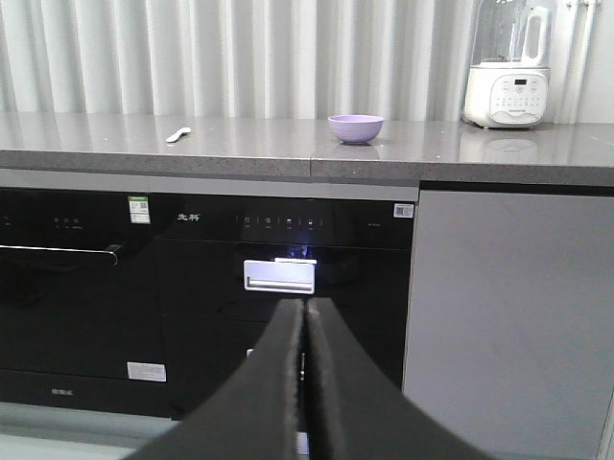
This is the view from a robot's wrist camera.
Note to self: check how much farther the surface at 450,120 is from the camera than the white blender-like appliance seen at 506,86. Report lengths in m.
0.28 metres
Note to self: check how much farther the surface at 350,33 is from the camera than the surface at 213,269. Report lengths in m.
0.37 metres
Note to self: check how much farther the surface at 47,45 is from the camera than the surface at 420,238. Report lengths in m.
0.64 metres
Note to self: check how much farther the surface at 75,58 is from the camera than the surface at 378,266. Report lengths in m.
0.64 metres
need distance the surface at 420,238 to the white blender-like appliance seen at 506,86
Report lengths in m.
0.56 metres
